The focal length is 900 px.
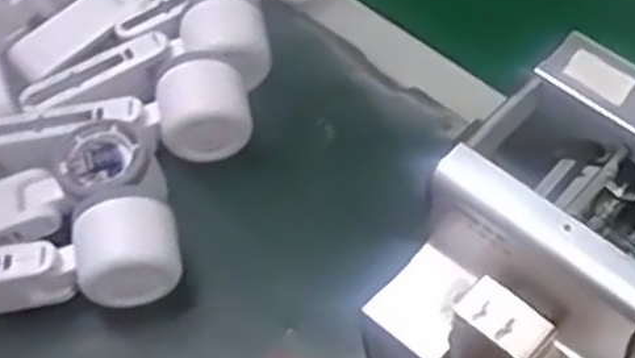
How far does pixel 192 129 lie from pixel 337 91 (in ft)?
0.347

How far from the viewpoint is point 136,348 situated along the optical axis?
556mm

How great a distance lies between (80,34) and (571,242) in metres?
0.387

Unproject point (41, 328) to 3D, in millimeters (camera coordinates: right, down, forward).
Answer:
(-163, 90, 566)

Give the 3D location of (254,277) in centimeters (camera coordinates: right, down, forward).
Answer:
(-3.8, 6.1, 57.2)

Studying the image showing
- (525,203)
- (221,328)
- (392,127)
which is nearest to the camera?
(525,203)

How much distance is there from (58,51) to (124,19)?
49 mm

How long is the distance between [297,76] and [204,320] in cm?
18.4

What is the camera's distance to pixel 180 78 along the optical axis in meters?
0.597

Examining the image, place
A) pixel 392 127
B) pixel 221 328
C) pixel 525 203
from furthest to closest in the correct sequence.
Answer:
pixel 392 127
pixel 221 328
pixel 525 203

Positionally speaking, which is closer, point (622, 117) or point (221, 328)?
point (622, 117)

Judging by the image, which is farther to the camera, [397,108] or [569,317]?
[397,108]

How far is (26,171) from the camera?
1.914 feet

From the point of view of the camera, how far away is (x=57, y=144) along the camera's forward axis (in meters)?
0.586

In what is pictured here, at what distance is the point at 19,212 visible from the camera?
1.877 feet

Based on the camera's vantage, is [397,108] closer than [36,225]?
No

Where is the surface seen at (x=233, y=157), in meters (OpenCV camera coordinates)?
(-0.054, -0.014, 0.609)

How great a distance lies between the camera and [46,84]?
2.041 ft

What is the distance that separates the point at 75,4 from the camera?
0.654m

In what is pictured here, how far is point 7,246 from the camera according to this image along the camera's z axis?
55.1cm

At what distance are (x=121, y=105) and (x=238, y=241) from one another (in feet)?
0.376

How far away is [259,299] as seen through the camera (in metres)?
0.563

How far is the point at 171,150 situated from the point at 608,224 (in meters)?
0.280
